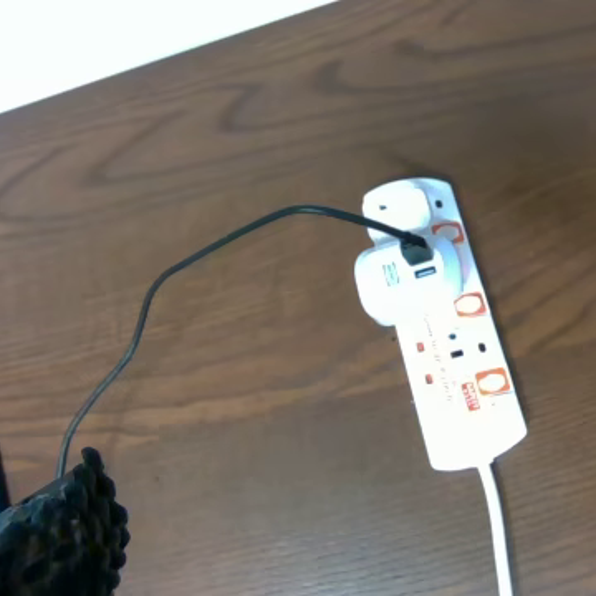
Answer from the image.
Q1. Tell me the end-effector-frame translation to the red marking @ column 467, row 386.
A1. 6.4 centimeters to the right / 12.7 centimeters down / 22.1 centimeters forward.

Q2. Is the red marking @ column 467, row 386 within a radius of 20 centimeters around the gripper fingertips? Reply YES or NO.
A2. NO.

